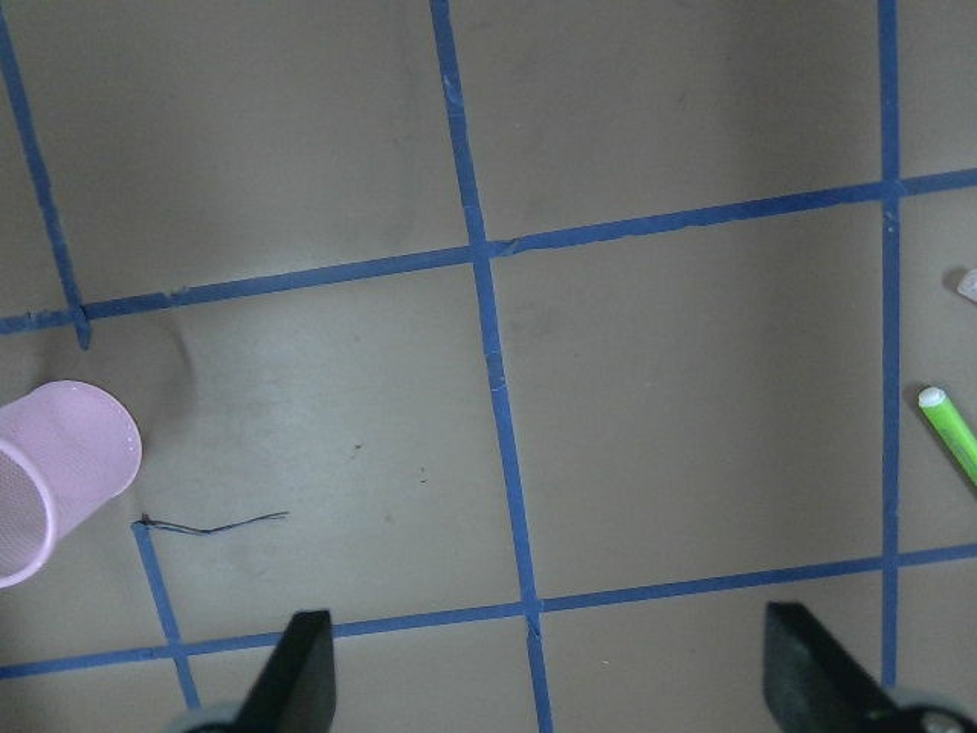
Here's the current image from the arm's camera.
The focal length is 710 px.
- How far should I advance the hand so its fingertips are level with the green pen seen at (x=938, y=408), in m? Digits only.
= 0.267
